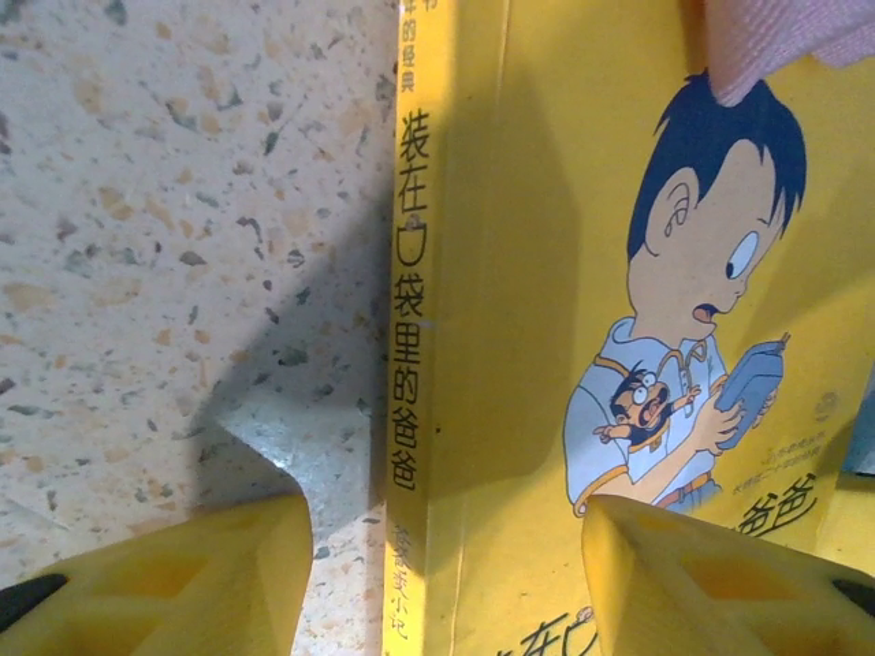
Q1. What lateral and vertical jog brings the TCP onto the line toward the book seen at 574,207?
a. right: 0.8 inches, down: 2.0 inches
b. right: 0.8 inches, up: 2.0 inches
A1. b. right: 0.8 inches, up: 2.0 inches

Q2. The book seen at 574,207 — depth?
a. 3.3 inches
b. 6.6 inches
A2. a. 3.3 inches

